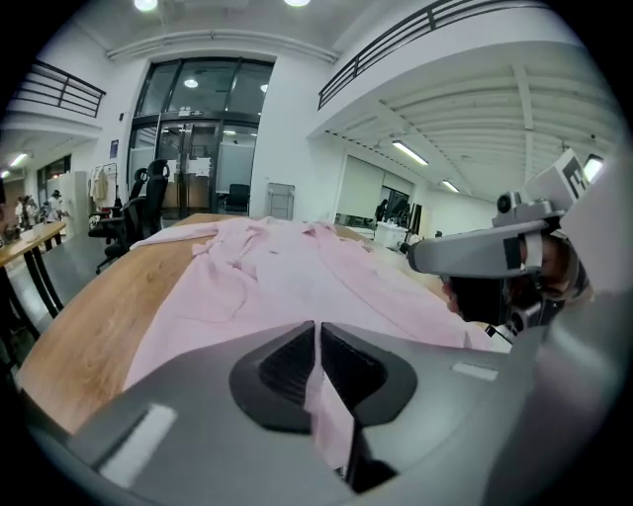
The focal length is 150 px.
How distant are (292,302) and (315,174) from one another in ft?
13.19

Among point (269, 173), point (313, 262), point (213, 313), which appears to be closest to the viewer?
point (213, 313)

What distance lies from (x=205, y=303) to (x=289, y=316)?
0.441 feet

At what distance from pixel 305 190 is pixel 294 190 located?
0.32 meters

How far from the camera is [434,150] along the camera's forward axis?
2.39m

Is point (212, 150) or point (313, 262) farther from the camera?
point (212, 150)

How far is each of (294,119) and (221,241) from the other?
404.6 cm

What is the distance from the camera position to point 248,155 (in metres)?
3.22

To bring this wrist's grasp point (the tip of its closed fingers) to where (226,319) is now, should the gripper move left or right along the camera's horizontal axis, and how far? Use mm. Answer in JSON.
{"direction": "left", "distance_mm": 133}

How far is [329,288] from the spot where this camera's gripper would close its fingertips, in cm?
20.7

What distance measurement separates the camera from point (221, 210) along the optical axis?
11.504 feet

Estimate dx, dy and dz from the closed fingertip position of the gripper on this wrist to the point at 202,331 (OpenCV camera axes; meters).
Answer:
(-0.155, 0.053, 0.044)

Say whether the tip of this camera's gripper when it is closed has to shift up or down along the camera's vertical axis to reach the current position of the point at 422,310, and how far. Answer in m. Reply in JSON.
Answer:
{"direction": "down", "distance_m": 0.079}

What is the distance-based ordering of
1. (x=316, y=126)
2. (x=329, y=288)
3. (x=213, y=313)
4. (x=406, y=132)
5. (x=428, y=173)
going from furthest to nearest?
(x=428, y=173) → (x=316, y=126) → (x=406, y=132) → (x=329, y=288) → (x=213, y=313)

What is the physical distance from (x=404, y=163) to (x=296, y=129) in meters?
3.60

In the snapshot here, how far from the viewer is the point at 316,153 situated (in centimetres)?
346.2

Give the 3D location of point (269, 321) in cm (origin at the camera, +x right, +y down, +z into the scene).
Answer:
(-6.5, 10.3, 19.8)

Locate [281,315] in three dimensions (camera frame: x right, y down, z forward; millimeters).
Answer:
(-50, 98, 210)

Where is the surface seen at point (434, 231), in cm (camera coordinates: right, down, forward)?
(495.0, -76.2, 515.9)

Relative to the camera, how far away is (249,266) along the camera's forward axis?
13.15 inches

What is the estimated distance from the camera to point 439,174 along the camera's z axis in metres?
3.66

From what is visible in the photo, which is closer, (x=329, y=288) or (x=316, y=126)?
(x=329, y=288)

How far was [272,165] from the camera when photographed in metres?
3.25

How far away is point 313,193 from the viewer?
3.85 m

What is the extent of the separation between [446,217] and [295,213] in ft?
18.91

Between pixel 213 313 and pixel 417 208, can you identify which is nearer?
pixel 213 313

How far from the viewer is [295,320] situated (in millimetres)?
206
